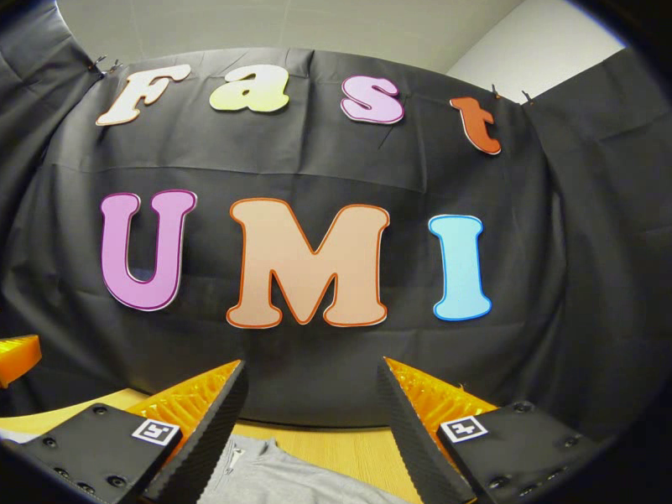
Say the depth of the point at (339, 272).
=> 60.4 centimeters.
How far back from the lens is the point at (140, 242)?
=> 50.7 centimeters.
Tell me the distance between the camera and the point at (501, 84).
=> 136.9 centimeters.
What's the depth to the point at (266, 216)?
=> 59.3 centimeters.
Estimate the camera's range to the point at (325, 137).
=> 68.1 centimeters.
how about the point at (358, 205), is it farther than 34 centimeters from the camera
Yes or no?
=> Yes.
